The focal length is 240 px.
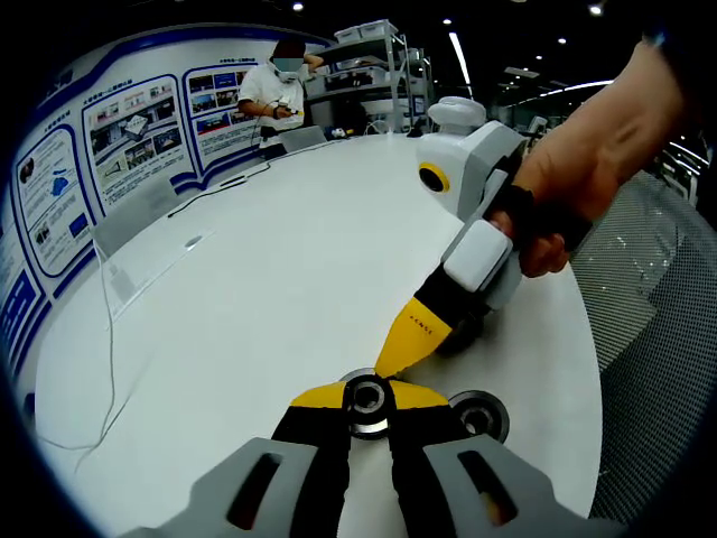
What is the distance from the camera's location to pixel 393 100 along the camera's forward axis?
175.7cm

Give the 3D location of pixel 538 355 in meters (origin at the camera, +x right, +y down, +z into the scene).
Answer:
(0.132, 0.062, 0.138)

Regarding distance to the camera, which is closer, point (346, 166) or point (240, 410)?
point (240, 410)

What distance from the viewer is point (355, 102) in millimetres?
2258

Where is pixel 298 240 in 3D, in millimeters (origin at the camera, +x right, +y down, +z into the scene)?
(-91, -46, 313)

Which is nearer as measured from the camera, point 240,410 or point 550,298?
point 240,410

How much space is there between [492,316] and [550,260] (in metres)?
0.076

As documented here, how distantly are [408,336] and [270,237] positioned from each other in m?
0.289

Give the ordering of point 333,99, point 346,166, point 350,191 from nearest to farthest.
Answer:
point 350,191
point 346,166
point 333,99

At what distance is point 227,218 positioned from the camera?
0.444 metres

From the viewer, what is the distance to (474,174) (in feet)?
0.417

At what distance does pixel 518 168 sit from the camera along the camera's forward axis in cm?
11.2

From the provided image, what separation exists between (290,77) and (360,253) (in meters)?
1.641

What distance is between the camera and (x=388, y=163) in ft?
2.054

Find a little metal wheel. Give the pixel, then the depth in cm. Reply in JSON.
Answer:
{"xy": [368, 400], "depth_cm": 11.7}

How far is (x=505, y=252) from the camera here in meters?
0.096

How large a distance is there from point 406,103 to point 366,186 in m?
2.908

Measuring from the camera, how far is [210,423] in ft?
0.400
